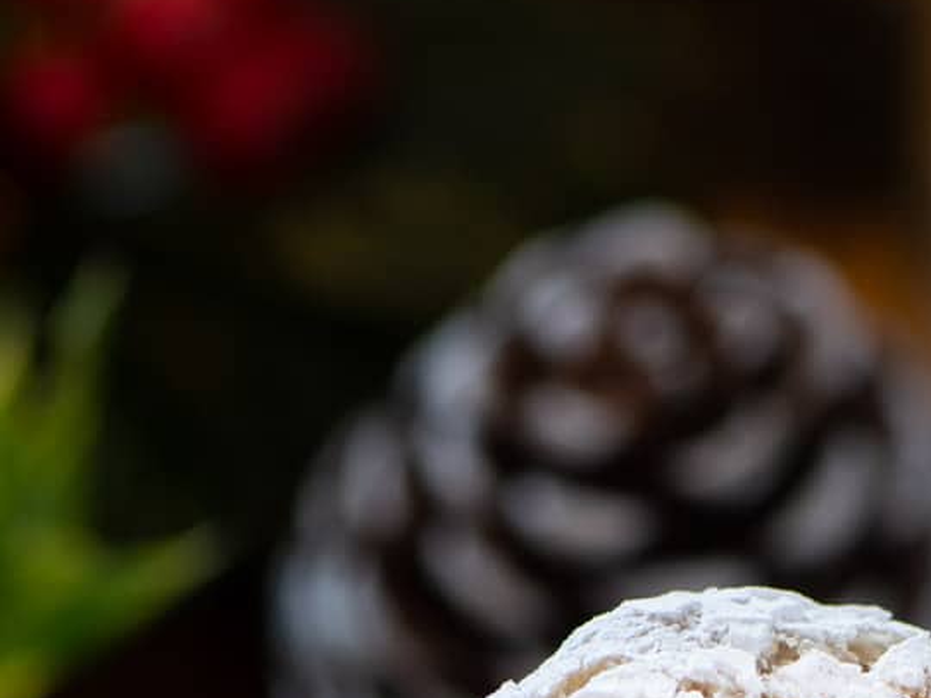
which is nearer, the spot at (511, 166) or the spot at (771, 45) the spot at (511, 166)
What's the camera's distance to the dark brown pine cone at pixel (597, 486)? about 454 millimetres
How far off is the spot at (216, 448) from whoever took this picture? about 493 millimetres
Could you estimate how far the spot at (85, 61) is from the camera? about 482 millimetres
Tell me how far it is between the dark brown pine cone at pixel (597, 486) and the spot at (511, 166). about 66 millimetres
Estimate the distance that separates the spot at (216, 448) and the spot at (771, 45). about 147 millimetres
